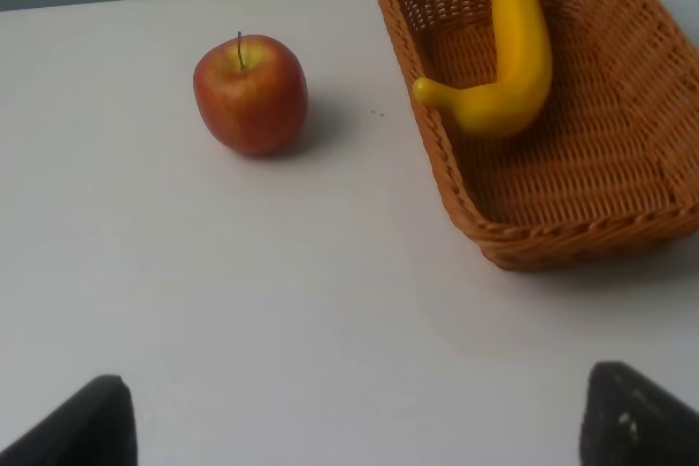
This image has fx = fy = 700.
In the photo, the woven brown basket seen at (607, 231) is found to the right of the gripper.
Compared with the fingertips, the red apple seen at (252, 96) sits off to the side by 0.058 m left.
The distance separating the yellow banana seen at (504, 58) from the fingertips is 0.419 m.
The depth of the woven brown basket seen at (607, 231) is 0.378 m.
